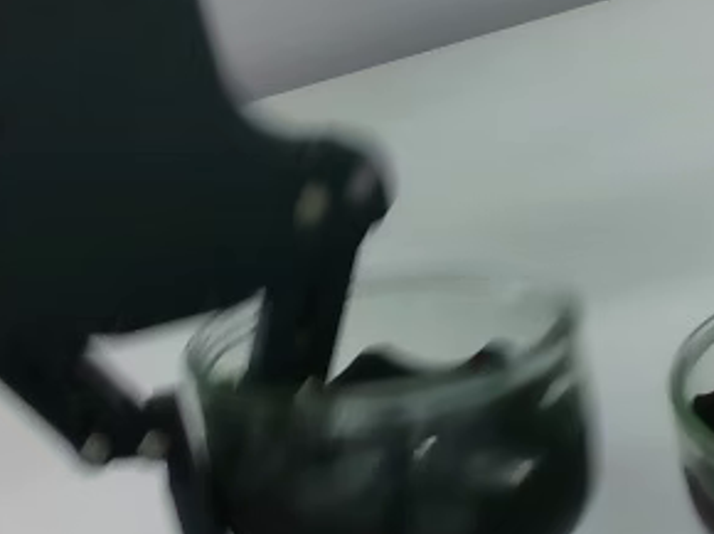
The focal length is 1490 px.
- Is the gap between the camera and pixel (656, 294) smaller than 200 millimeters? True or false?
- False
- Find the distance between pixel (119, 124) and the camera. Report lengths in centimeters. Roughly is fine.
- 26 centimeters
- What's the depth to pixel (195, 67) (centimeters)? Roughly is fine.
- 26 centimeters
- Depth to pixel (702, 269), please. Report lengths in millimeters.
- 478 millimeters
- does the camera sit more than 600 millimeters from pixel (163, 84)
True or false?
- False
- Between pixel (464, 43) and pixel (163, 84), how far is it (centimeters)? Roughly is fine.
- 42 centimeters
